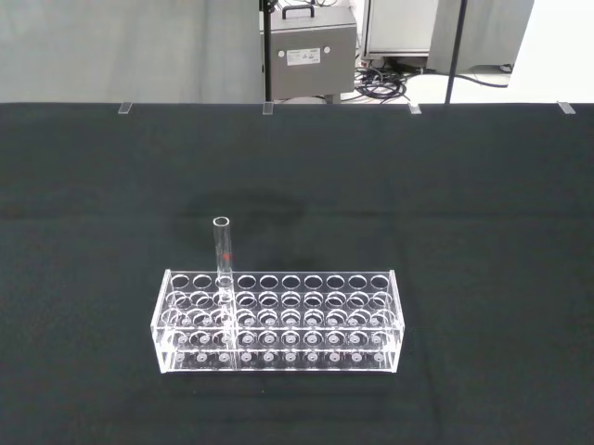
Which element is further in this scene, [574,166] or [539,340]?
[574,166]

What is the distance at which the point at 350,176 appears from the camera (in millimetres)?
885

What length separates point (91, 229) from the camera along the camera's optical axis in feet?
2.548

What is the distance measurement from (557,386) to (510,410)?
0.064m

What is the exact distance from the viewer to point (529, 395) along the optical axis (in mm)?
588

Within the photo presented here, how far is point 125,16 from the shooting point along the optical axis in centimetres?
137.5

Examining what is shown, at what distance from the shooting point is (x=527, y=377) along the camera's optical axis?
605 millimetres

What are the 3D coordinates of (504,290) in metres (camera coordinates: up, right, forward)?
(-0.083, 0.251, 0.701)

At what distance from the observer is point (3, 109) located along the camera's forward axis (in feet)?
3.362

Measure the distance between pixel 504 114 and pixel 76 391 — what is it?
0.845m

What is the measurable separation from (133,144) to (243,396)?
52.6 cm

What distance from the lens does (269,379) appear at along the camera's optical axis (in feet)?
1.952

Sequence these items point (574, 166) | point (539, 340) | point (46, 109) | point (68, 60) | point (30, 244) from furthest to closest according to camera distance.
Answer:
point (68, 60) > point (46, 109) > point (574, 166) > point (30, 244) > point (539, 340)

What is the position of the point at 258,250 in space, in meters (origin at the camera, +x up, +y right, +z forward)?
(-0.036, -0.055, 0.749)

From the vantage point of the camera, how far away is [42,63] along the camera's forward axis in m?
1.363

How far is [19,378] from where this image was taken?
59.2cm

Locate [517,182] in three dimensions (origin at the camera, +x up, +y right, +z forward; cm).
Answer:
(6.4, 33.5, 88.0)

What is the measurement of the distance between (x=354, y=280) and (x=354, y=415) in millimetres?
141

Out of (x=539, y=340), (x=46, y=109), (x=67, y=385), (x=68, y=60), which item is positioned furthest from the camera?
(x=68, y=60)

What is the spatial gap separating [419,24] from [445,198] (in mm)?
1868

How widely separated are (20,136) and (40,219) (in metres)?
0.240

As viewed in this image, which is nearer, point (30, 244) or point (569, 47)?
point (30, 244)

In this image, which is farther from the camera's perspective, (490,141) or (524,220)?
(490,141)
